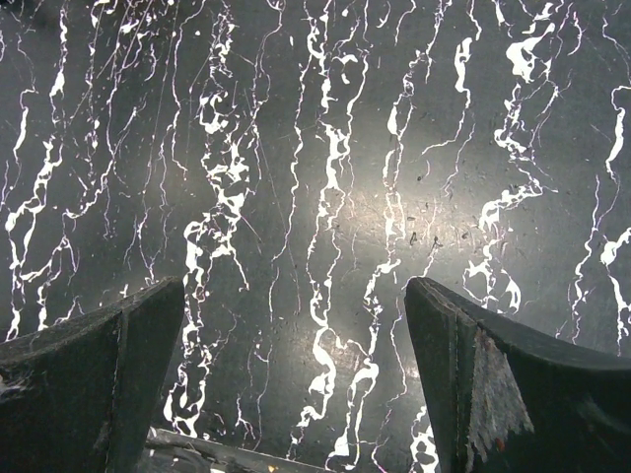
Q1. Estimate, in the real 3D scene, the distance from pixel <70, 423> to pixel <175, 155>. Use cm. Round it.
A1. around 36 centimeters

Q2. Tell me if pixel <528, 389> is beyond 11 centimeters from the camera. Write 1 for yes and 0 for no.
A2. 0

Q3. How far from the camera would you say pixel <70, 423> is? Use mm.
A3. around 79 millimeters

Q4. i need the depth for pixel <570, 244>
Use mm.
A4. around 344 millimeters

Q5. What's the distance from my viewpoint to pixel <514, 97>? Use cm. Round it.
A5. around 36 centimeters

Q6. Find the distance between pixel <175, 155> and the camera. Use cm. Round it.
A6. around 40 centimeters

